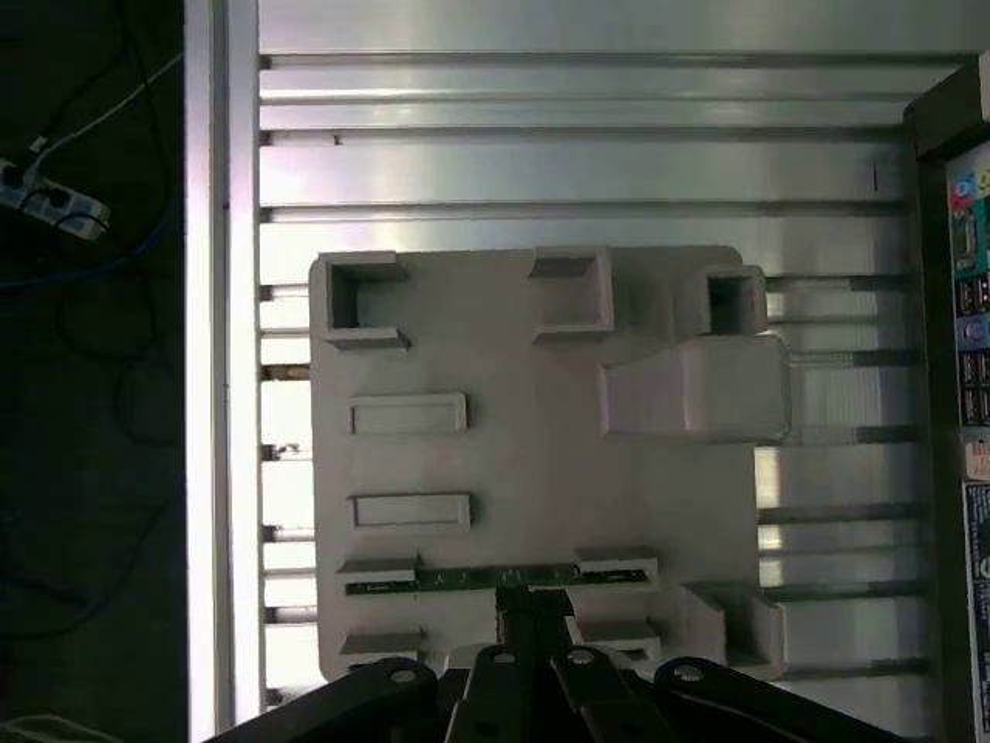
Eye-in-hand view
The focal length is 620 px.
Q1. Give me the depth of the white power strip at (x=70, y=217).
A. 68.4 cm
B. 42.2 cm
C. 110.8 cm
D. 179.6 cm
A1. C. 110.8 cm

